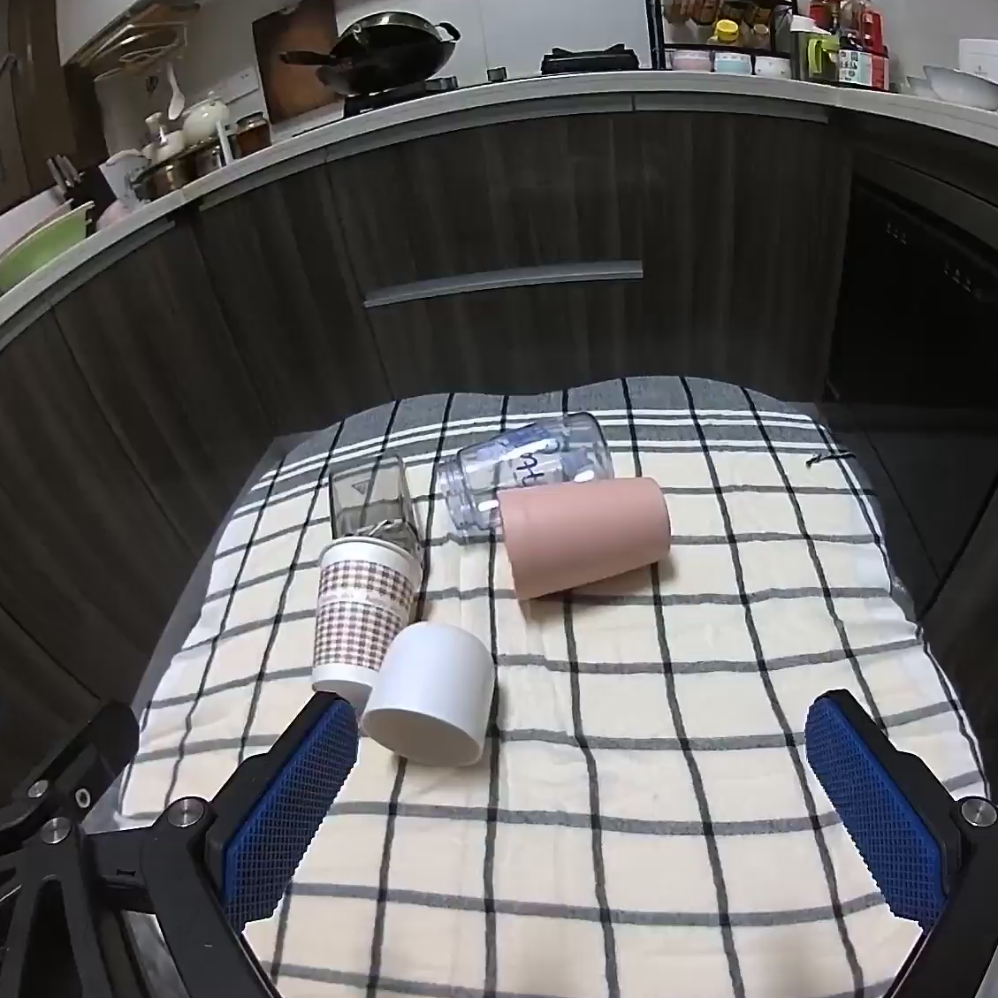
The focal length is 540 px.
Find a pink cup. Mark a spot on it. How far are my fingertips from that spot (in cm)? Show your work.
Where the fingertips would meet: at (584, 689), depth ≈ 12.9 cm
Pink cup: at (599, 529), depth ≈ 34.5 cm
Ahead = object depth - fingertip depth = 34.5 - 12.9 = 21.6 cm
Right of the fingertips ≈ 1.1 cm
Down from the fingertips ≈ -4.3 cm
Straight-line distance = √(ahead² + right² + down²) = √(21.6² + 1.1² + (-4.3)²) = 22.1 cm
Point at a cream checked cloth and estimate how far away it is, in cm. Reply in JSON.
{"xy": [639, 892], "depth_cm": 23.8}
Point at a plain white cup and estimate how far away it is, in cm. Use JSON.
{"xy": [428, 708], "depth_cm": 25.7}
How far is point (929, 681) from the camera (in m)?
0.297
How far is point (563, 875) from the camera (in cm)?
24.8
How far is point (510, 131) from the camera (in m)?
0.777
